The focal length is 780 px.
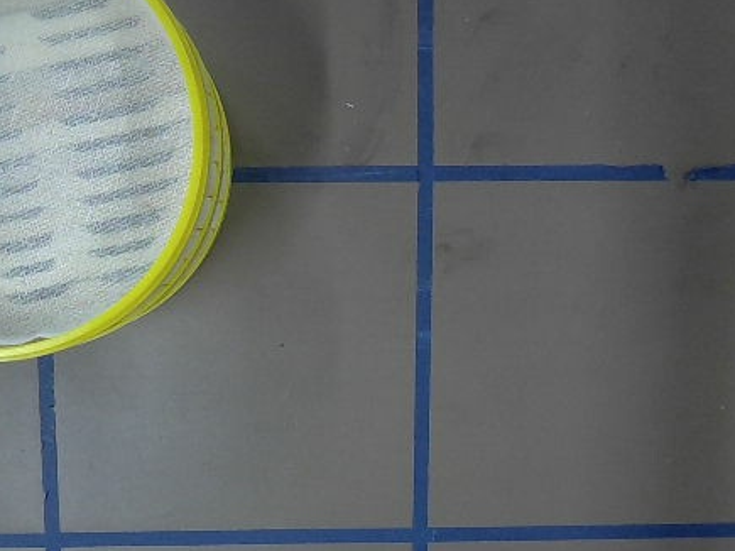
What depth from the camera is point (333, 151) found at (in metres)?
0.493

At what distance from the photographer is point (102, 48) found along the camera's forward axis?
1.300ft

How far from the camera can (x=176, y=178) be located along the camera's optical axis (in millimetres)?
404

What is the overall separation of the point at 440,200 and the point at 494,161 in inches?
1.64

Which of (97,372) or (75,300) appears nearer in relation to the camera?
(75,300)

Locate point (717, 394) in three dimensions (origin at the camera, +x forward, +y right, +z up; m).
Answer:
(0.517, 0.230, -0.079)

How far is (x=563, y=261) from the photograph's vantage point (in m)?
0.505

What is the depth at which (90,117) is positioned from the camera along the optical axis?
1.312ft

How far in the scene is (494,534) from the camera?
1.700 feet

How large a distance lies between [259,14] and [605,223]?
0.253 m

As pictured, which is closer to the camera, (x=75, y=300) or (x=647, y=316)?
(x=75, y=300)

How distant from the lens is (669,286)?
51.0 cm

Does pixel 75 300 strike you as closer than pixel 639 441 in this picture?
Yes

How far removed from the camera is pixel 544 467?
20.32 inches

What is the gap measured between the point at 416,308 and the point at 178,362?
0.158 meters

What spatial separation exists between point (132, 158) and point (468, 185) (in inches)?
8.21

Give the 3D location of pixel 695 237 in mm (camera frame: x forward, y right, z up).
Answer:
(508, 210, 24)

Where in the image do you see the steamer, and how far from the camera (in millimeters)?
(193, 97), 368 millimeters
